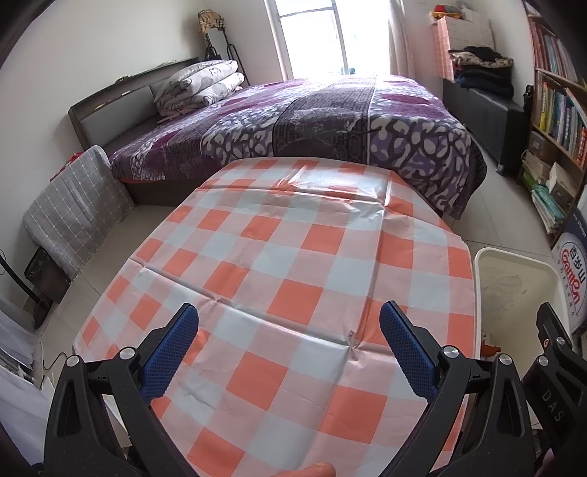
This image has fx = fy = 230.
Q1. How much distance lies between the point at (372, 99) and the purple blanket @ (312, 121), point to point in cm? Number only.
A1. 28.5

